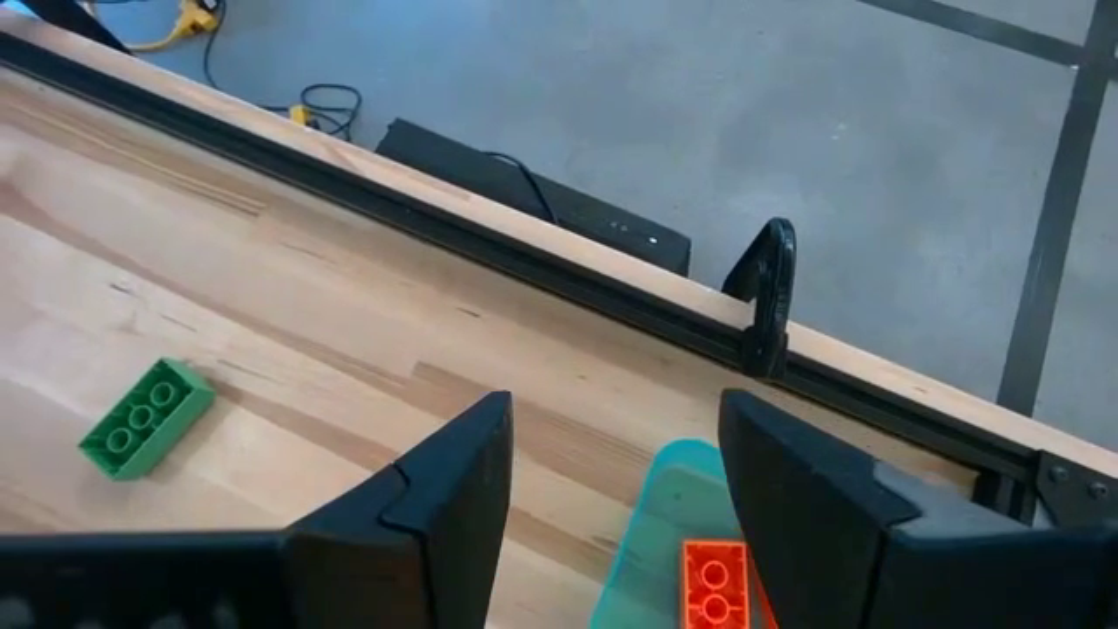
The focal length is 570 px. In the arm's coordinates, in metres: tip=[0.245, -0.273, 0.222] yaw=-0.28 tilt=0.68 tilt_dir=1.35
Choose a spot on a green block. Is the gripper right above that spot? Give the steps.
Green block: pixel (133, 435)
Spot straight below the gripper: (607, 473)
Offset right in the picture ≈ -0.271 m
Offset up in the picture ≈ 0.019 m
Picture right, in the arm's axes = (cos(yaw), sin(yaw)) = (cos(-0.28), sin(-0.28)) = (0.961, -0.276)
Picture up, in the arm's axes = (-sin(yaw), cos(yaw)) = (0.276, 0.961)
Move = offset right × picture right + offset up × picture up = -0.271 × (0.961, -0.276) + 0.019 × (0.276, 0.961) = (-0.255, 0.093) m
Target = tip + move = (0.245, -0.273) + (-0.255, 0.093) = (-0.010, -0.180) m
Distance to move = √((-0.255)² + 0.093²) = 0.271 m
Lined up (within 0.02 m)? 0.271 ≥ 0.02, so no
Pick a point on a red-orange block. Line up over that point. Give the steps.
Red-orange block: pixel (717, 586)
Spot straight below the gripper: (607, 473)
Offset right in the picture ≈ 0.055 m
Offset up in the picture ≈ -0.058 m
Picture right, in the arm's axes = (cos(yaw), sin(yaw)) = (cos(-0.28), sin(-0.28)) = (0.961, -0.276)
Picture up, in the arm's axes = (-sin(yaw), cos(yaw)) = (0.276, 0.961)
Move = offset right × picture right + offset up × picture up = 0.055 × (0.961, -0.276) + (-0.058) × (0.276, 0.961) = (0.037, -0.071) m
Target = tip + move = (0.245, -0.273) + (0.037, -0.071) = (0.282, -0.344) m
Distance to move = √(0.037² + (-0.071)²) = 0.080 m
Lined up to begin with (within 0.02 m)? 0.080 ≥ 0.02, so no
